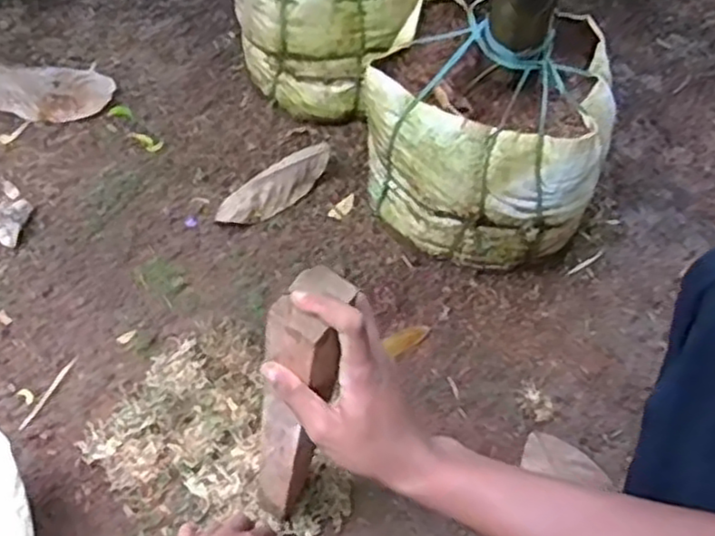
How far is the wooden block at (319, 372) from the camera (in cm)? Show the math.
Edge pixels: (325, 266), (268, 513)
Actual size: about 21.8 cm
Size in pixels = sqrt((325 - 268)^2 + (513 - 266)^2) = 253 px
Focal length: about 730 px
Distance = focal length * actual size / size in pixels = 730 * 21.8 / 253 = 62.9 cm
